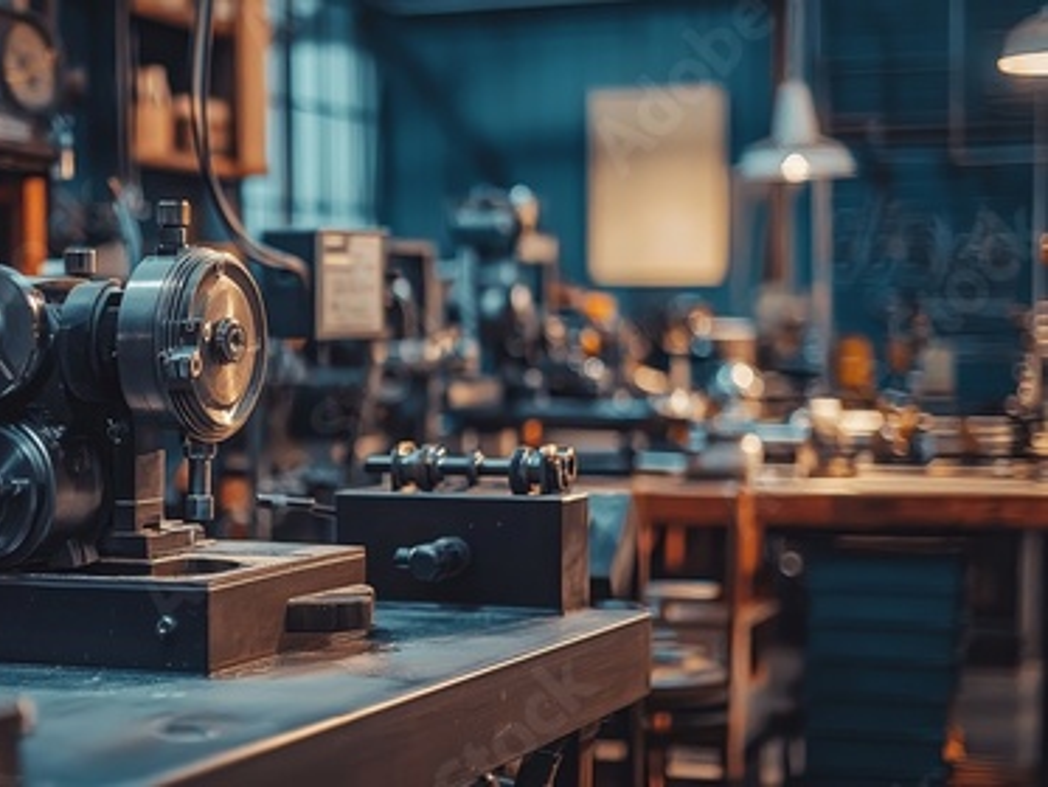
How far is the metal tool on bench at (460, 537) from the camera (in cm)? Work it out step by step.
Edges: (335, 526), (588, 526)
True size ≈ 33.0 cm
Apparent size = 588 - 335 = 253 px
Focal length ≈ 2090 px
Depth = focal length · true size / apparent size = 2090 · 33.0 / 253 = 272.6 cm
